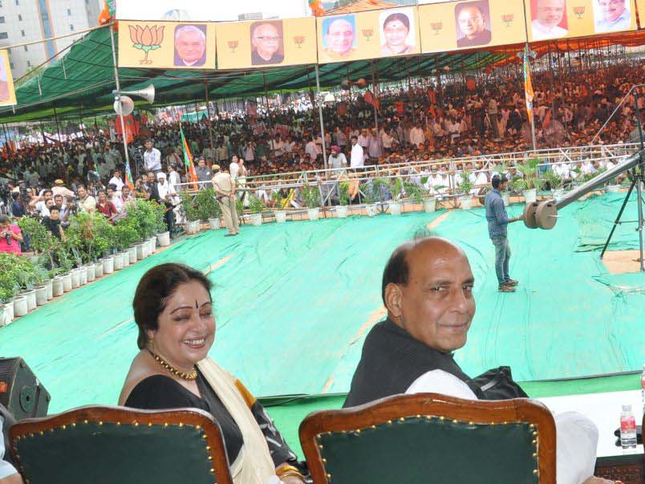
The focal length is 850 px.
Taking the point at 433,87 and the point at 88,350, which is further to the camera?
the point at 433,87

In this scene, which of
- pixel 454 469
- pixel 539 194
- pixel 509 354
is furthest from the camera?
pixel 539 194

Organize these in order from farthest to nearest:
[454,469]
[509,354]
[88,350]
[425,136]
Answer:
[425,136], [88,350], [509,354], [454,469]

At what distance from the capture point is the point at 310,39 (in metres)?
14.1

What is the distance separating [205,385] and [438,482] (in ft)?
3.03

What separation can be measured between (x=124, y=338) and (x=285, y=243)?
428 centimetres

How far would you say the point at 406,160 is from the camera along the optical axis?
52.8 ft

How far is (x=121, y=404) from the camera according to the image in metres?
1.91

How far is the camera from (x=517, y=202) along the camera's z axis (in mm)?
12643

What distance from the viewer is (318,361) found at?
5.95 meters

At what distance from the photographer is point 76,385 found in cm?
600

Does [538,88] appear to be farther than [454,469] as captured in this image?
Yes

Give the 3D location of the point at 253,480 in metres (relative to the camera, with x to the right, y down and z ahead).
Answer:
(-0.16, 0.54, 1.96)

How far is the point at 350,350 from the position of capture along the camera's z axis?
6140mm

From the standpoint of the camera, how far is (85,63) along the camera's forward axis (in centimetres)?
1465

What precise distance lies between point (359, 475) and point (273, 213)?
12219 millimetres

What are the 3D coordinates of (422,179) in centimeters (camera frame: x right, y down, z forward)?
(155, -97, 1312)

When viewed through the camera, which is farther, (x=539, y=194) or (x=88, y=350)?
(x=539, y=194)

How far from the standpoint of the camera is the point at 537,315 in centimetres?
648

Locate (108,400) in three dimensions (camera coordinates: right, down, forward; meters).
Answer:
(-1.37, 1.02, 5.61)

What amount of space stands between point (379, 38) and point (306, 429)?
1314 cm

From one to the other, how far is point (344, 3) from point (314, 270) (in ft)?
41.9

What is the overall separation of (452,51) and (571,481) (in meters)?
13.3
